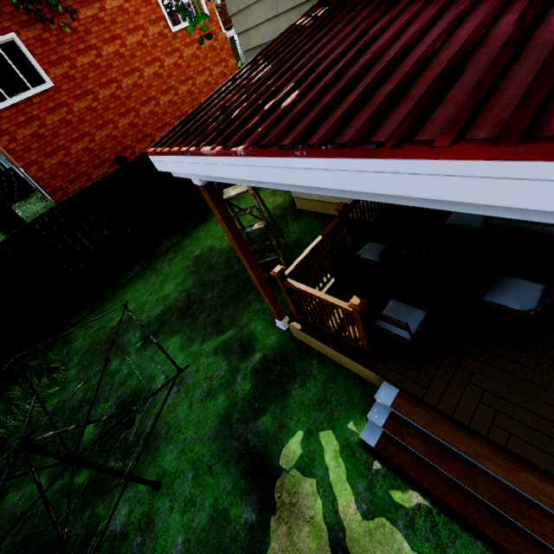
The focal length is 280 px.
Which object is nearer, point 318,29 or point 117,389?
point 318,29

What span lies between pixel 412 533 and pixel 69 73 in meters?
14.1

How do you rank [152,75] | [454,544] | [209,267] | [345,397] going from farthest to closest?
1. [152,75]
2. [209,267]
3. [345,397]
4. [454,544]

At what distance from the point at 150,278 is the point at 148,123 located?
7.75m

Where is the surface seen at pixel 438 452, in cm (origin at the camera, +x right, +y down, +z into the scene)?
(159, 173, 273)

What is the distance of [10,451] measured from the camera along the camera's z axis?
2355mm

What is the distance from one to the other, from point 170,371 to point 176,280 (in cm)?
261

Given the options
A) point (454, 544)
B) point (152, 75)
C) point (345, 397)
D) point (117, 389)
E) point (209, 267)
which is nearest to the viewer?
point (454, 544)

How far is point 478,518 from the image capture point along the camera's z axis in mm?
2441

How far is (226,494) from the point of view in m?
3.26

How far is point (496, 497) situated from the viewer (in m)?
2.39

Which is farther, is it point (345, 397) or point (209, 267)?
point (209, 267)

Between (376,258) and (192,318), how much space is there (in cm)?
375

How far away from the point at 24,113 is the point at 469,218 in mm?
12701

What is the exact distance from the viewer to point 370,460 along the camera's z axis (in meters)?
3.02

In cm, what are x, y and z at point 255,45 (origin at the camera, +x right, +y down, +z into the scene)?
(-36, -395, 473)

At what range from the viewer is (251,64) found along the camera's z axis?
2916mm

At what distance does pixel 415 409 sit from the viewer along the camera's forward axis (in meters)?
2.91

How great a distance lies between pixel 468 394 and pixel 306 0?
5.28 m

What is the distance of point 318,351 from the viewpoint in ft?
13.6

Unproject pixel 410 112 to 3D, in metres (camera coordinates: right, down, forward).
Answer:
(0.53, -0.66, 1.10)

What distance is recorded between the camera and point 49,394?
218 inches

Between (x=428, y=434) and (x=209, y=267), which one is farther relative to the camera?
(x=209, y=267)
